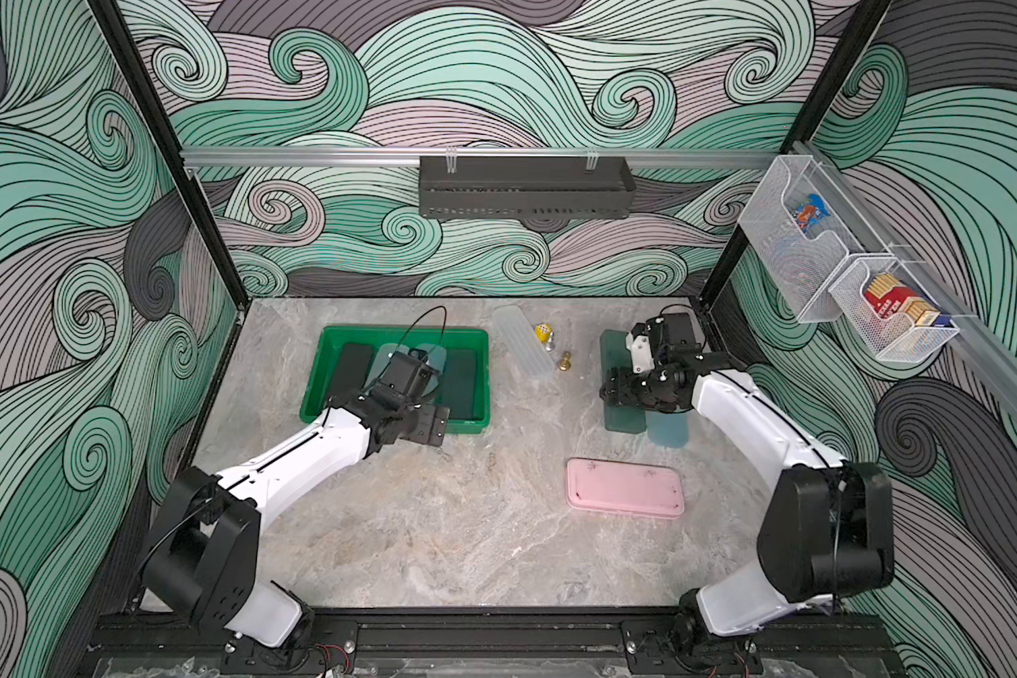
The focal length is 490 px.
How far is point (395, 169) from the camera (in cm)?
101.8
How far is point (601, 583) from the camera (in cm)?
81.3
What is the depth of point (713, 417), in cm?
60.5
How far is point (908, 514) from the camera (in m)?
0.734
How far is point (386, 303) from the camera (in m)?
1.233
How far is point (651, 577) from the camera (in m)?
0.819
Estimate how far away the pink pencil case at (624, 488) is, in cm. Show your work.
Endpoints: (565, 482), (684, 494)
True size ≈ 21.2 cm
Size in the image = sqrt((684 - 565)^2 + (494 - 482)^2) = 120 px
Distance from the camera = focal length * true size / size in the image = 490 * 21.2 / 120 = 86.6 cm
